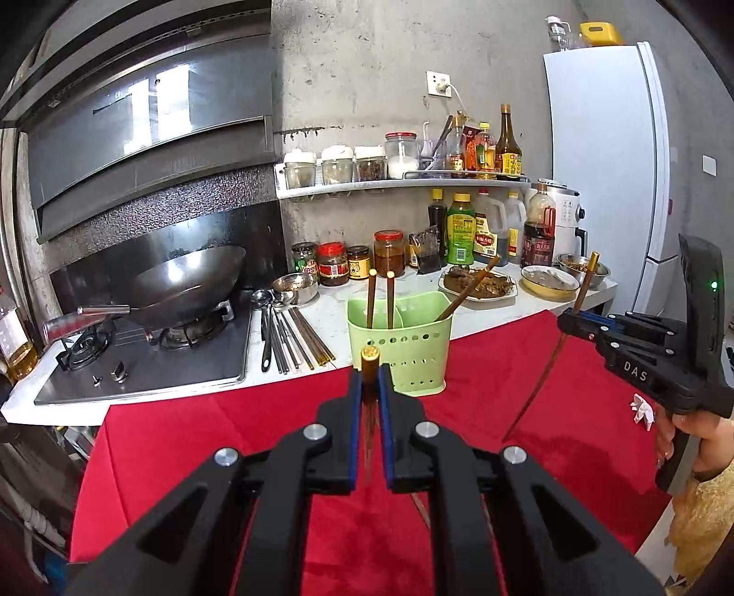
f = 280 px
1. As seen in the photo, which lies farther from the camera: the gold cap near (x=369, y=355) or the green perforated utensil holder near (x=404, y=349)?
green perforated utensil holder
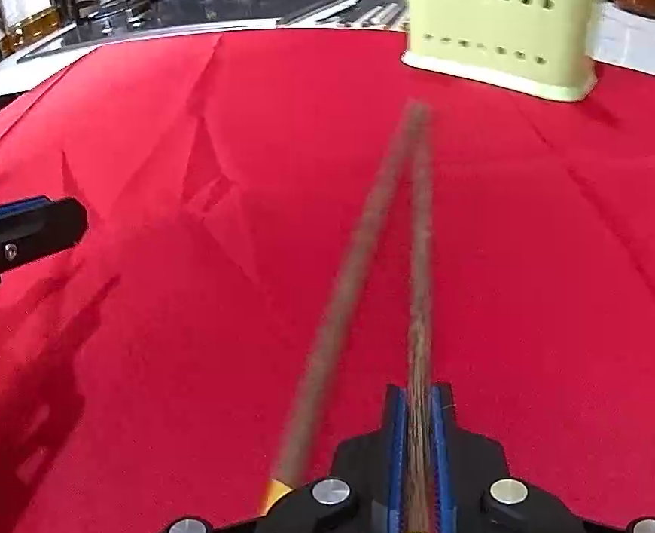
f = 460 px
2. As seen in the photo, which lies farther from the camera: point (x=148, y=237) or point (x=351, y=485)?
point (x=148, y=237)
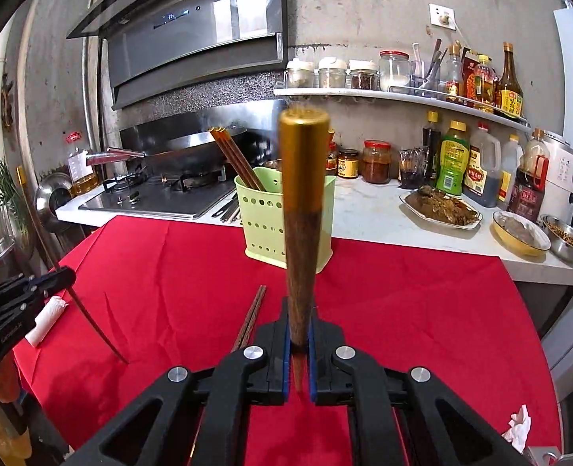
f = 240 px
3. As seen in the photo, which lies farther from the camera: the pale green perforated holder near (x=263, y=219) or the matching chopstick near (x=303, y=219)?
pale green perforated holder
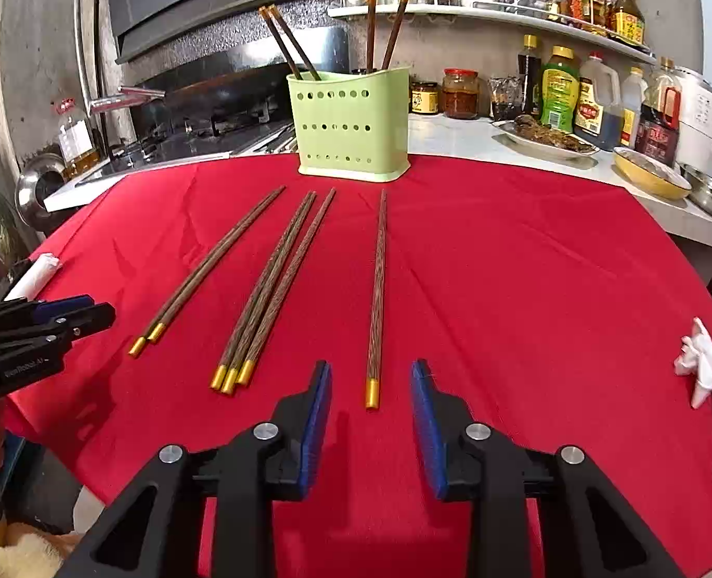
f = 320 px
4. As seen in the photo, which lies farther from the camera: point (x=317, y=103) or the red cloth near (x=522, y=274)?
point (x=317, y=103)
